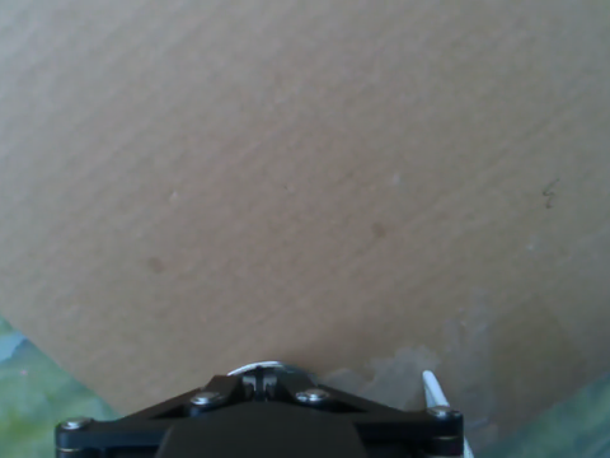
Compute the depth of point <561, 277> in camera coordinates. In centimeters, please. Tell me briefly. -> From where the picture was taken, point <561, 277> is about 26.0 cm away.
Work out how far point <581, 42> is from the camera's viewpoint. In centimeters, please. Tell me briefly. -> The range from the camera to point <581, 42> is 21.9 cm.
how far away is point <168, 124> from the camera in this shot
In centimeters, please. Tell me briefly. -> Measured from the camera, point <168, 124> is 20.9 cm away.
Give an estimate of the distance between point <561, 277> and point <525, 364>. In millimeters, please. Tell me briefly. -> The segment joining point <561, 277> and point <525, 364> has a length of 46 mm.
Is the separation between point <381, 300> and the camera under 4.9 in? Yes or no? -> No.
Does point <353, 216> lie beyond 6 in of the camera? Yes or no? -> Yes.
